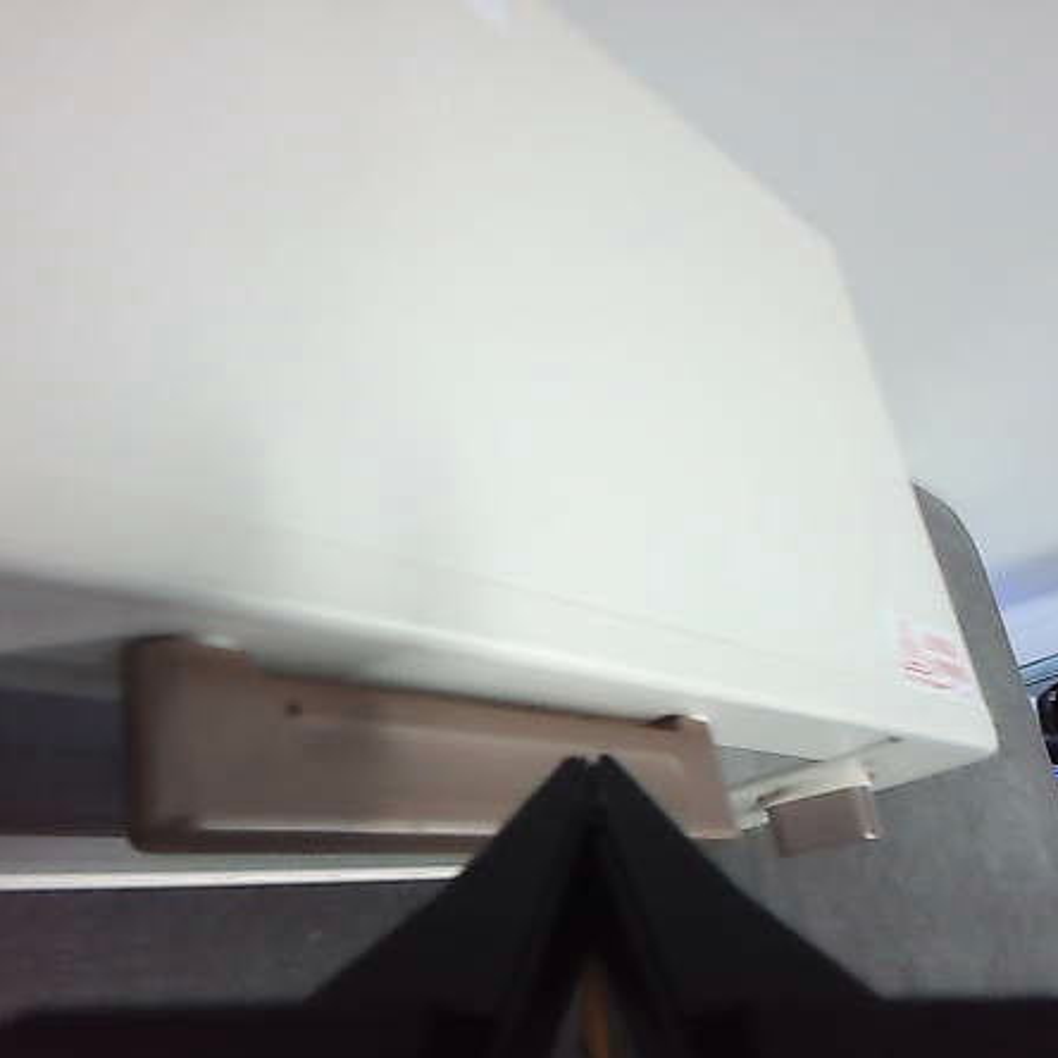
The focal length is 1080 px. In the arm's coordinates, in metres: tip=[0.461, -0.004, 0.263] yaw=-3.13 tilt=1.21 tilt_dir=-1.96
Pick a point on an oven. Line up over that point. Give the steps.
Oven: at (358, 384)
Going straight down, the gripper lands at: (376, 930)
Offset right in the image ~ -0.021 m
Offset up in the image ~ 0.089 m
Image right, in the arm's axes = (cos(yaw), sin(yaw)) = (cos(-3.13), sin(-3.13)) = (-1.000, -0.012)
Image up, in the arm's axes = (-sin(yaw), cos(yaw)) = (0.012, -1.000)
Move = offset right * image right + offset up * image up = -0.021 * (-1.000, -0.012) + 0.089 * (0.012, -1.000) = (0.022, -0.089) m
Goal = tip + move = (0.461, -0.004) + (0.022, -0.089) = (0.483, -0.093) m
Distance to move = sqrt(0.022**2 + (-0.089)**2) = 0.092 m
Lined up to begin with (within 0.02 m)? 0.092 >= 0.02, so no
